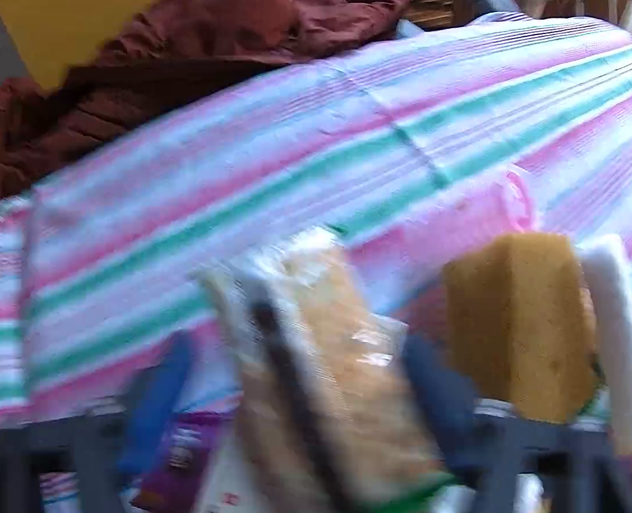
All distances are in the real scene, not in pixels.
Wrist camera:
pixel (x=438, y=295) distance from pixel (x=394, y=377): 9.3cm
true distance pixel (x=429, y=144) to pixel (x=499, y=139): 5.7cm
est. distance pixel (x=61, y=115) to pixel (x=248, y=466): 40.4cm
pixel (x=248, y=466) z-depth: 10.6cm
